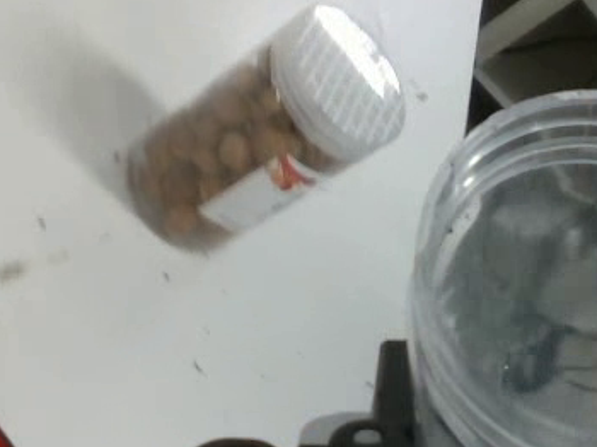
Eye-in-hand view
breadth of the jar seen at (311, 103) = 6.0 cm
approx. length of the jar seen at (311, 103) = 13.3 cm
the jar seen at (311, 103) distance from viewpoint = 40.7 cm
